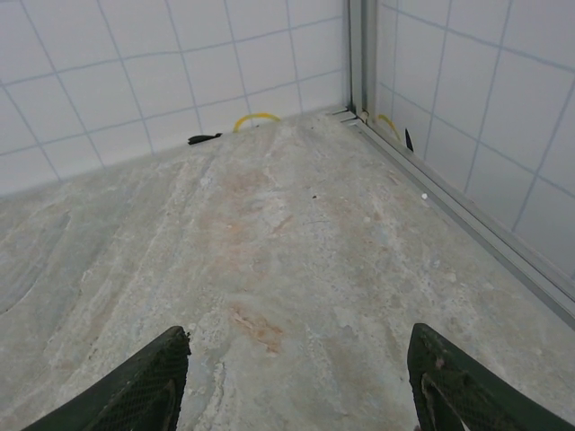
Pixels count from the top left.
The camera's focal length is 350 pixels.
Ranking point column 103, row 239 and point column 394, row 415 by depth, the farther comes out as point column 103, row 239.
Looking at point column 161, row 250 and point column 421, row 384, the one further back is point column 161, row 250.
Between point column 75, row 102 and point column 381, row 364, the one lying at greater depth is point column 75, row 102.
Point column 359, row 62 is at a depth of 50 centimetres.
A straight line from point column 421, row 384 to point column 381, row 364 would be 14 centimetres long.
